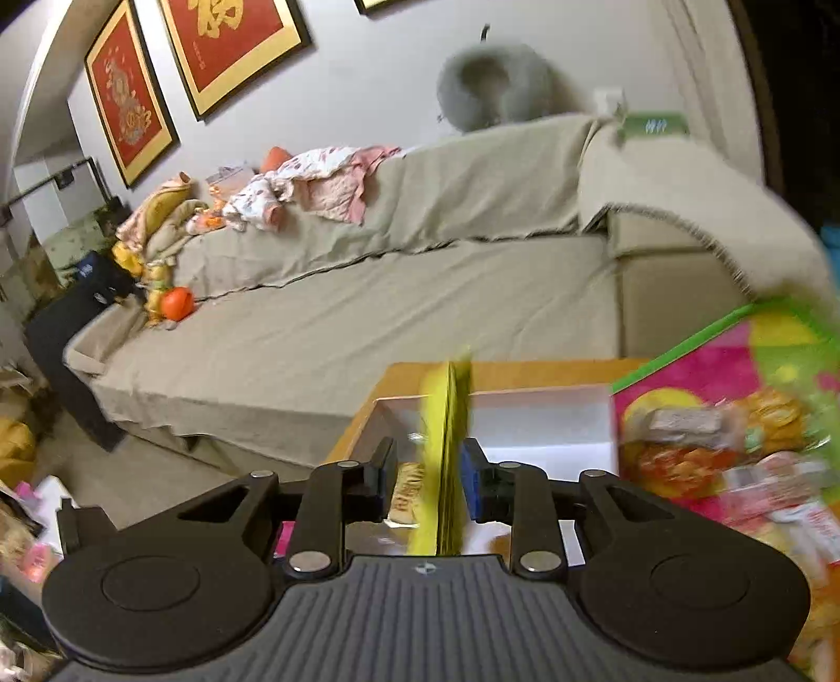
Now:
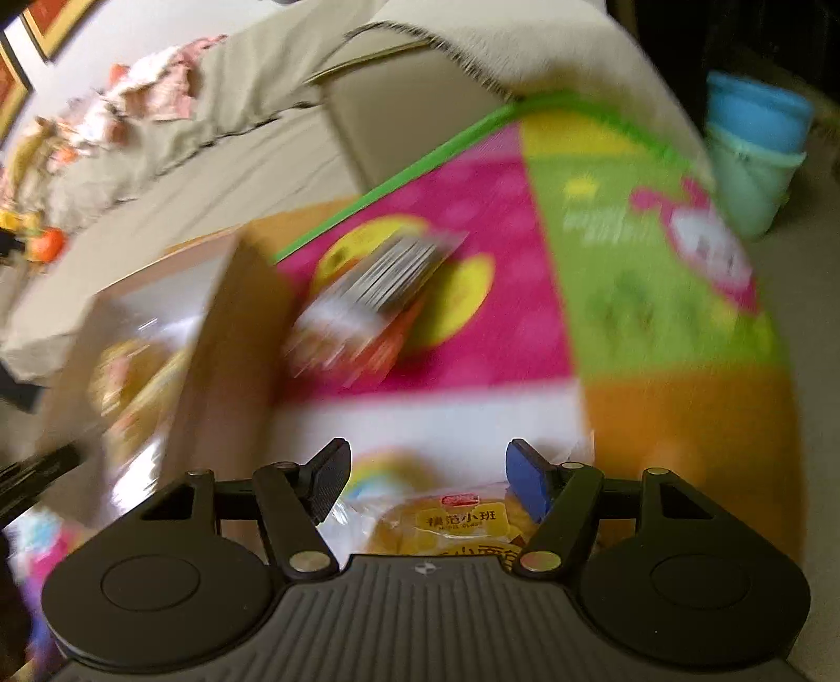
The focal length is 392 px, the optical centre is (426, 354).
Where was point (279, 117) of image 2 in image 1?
[454, 245]
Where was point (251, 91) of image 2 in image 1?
[429, 213]
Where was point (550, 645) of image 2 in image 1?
on the gripper
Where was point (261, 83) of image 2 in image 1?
[440, 208]
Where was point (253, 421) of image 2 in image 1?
hidden
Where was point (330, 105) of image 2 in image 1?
[620, 279]
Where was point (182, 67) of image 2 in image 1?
[359, 170]
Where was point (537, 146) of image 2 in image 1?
[759, 338]
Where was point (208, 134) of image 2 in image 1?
[374, 245]
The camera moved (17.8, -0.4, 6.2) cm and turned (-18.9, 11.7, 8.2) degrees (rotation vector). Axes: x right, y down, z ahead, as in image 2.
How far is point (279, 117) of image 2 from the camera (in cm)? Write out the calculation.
Same point in image 1: (454, 245)
Lens distortion: too large to triangulate
Estimated depth ≈ 74.0 cm
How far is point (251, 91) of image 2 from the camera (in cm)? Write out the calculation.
Same point in image 1: (429, 213)
Lens distortion: too large to triangulate
Estimated depth ≈ 73.2 cm
